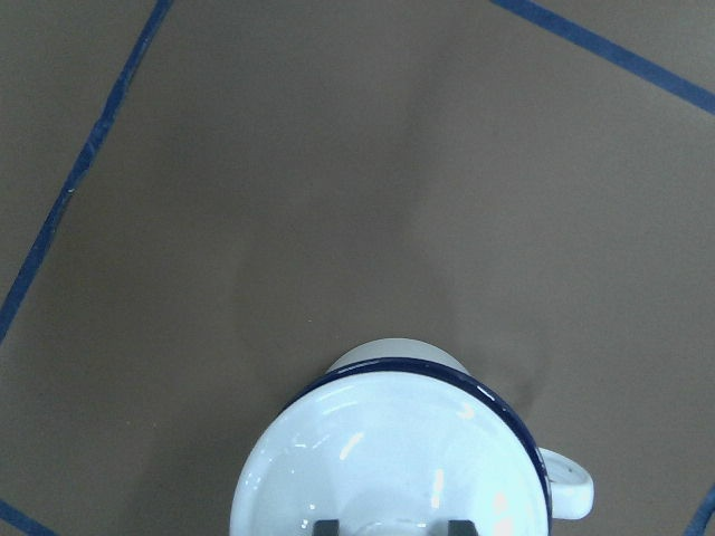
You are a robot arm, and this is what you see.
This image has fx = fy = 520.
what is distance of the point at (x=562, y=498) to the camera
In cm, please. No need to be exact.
21 centimeters.
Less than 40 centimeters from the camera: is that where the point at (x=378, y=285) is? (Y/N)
Y.
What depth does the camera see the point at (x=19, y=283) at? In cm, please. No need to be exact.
30 centimeters.
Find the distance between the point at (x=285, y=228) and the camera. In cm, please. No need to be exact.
29 centimeters.
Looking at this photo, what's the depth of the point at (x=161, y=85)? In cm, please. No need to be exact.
30 centimeters.
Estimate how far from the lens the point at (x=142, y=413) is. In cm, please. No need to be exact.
30 centimeters.
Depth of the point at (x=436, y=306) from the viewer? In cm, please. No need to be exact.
28 centimeters.
